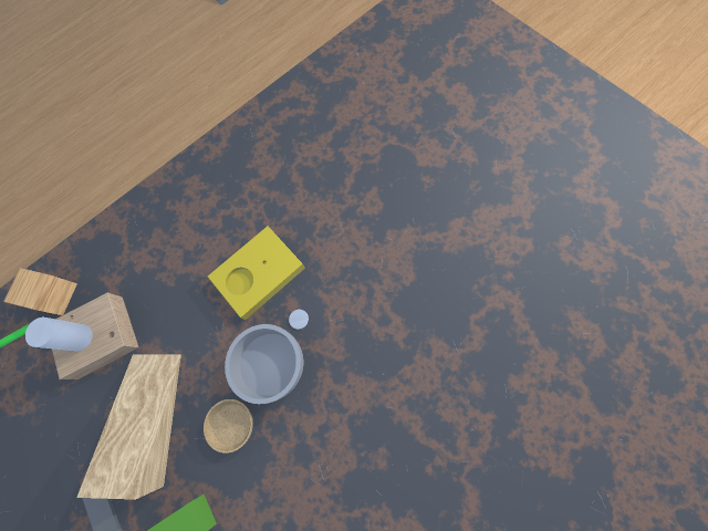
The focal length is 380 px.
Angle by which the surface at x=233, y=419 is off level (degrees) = 0
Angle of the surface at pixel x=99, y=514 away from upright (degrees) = 90
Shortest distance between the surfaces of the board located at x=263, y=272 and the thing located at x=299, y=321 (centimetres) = 3.2
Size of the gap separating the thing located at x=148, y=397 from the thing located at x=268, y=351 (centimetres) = 6.9
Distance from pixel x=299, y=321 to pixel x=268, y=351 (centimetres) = 4.8
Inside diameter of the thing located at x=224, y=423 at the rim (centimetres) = 5.0
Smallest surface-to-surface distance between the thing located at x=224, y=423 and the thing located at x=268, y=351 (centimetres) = 0.8
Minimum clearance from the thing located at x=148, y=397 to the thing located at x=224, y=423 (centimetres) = 4.3
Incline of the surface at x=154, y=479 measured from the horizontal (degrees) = 90
